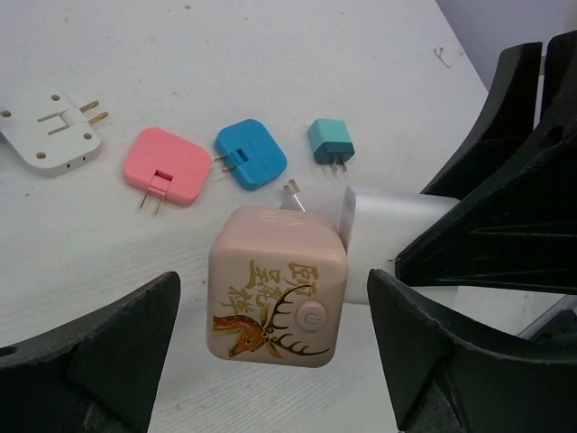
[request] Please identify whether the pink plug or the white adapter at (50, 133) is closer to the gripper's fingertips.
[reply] pink plug
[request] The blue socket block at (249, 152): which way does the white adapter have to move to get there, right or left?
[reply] right
